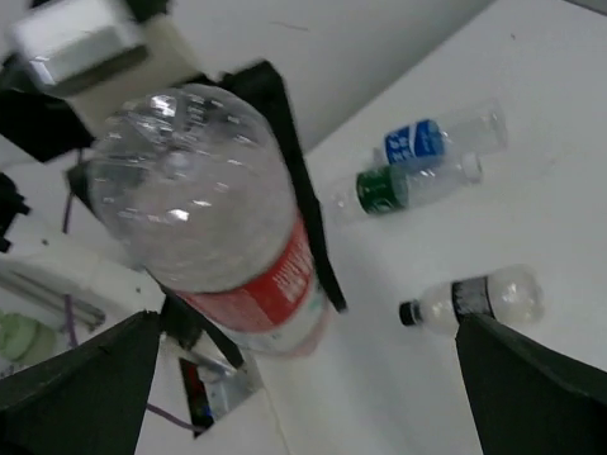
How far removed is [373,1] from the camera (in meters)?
0.891

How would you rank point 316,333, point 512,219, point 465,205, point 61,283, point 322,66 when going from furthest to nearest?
point 322,66, point 465,205, point 512,219, point 61,283, point 316,333

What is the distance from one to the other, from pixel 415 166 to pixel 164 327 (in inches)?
15.77

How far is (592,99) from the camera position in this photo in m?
0.644

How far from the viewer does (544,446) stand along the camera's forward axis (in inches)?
3.57

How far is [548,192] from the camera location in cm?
60.5

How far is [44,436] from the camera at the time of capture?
86 mm

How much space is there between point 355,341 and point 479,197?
251mm

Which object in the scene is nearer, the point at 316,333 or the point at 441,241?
the point at 316,333

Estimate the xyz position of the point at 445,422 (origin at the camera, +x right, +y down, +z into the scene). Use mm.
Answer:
(151, 209, 518)

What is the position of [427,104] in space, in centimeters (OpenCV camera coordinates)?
(20.1, -19.9, 81.2)

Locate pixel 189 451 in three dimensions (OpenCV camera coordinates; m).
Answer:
(-0.159, 0.312, 0.682)

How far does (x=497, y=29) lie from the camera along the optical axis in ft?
2.682

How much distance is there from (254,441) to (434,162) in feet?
1.475

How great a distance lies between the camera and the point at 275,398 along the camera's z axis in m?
0.654

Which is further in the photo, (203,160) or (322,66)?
(322,66)

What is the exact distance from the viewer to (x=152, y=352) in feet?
0.469

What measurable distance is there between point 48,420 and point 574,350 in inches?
20.51

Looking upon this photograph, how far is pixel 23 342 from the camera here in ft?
2.866

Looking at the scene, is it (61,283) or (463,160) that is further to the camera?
(463,160)

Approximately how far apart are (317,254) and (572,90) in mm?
588

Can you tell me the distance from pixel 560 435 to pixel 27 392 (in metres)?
0.094

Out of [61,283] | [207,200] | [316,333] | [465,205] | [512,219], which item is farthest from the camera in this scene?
[465,205]
